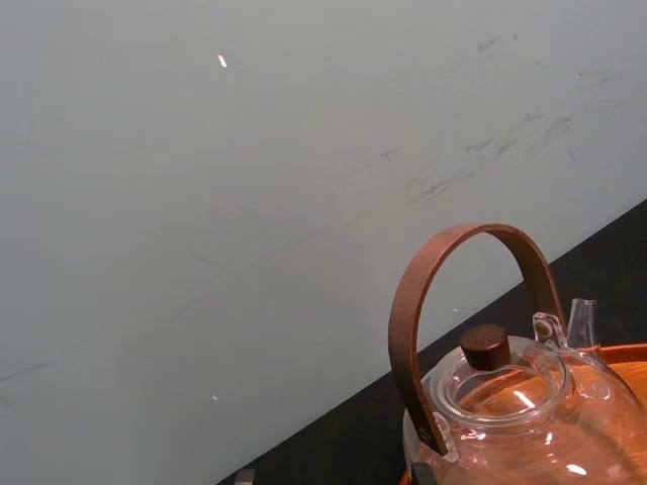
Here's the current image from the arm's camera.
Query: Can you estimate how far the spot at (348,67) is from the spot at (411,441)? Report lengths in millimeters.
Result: 324 millimeters
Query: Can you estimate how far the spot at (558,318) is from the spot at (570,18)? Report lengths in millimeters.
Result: 386 millimeters
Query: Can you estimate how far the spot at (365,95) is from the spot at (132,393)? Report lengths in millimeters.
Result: 364 millimeters
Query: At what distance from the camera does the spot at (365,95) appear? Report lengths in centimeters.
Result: 39.4 centimeters
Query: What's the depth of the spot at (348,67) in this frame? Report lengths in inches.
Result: 15.1 inches
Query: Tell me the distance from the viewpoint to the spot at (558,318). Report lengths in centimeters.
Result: 23.7 centimeters
